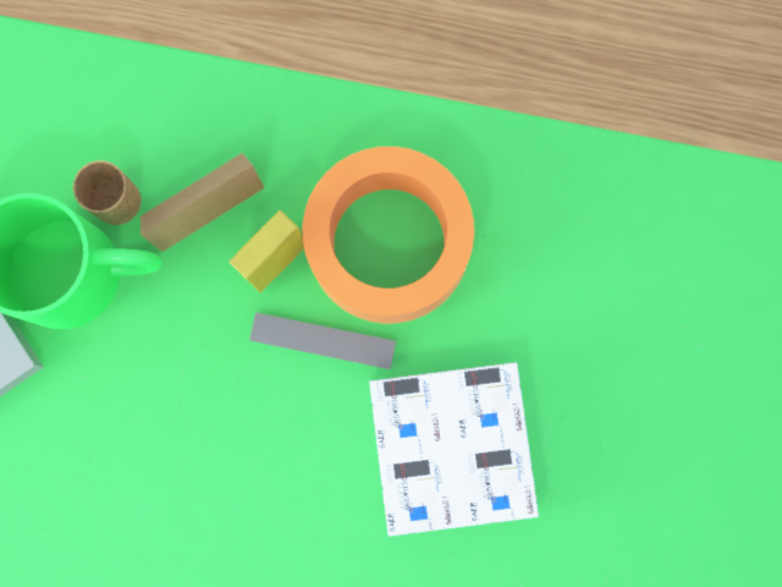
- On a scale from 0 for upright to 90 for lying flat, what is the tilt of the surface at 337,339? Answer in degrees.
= 90
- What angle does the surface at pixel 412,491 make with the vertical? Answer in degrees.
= 90
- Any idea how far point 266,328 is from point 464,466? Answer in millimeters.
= 162
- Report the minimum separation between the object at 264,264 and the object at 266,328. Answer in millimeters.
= 14
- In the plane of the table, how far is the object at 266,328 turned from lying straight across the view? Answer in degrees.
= 12
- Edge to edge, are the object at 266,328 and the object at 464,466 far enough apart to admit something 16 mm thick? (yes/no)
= No
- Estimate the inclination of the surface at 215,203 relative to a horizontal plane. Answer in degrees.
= 90
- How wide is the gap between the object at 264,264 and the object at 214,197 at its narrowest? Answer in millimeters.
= 35
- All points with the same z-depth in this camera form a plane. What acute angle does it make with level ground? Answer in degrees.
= 8
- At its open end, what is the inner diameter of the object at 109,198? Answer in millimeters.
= 32
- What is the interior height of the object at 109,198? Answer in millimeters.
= 38
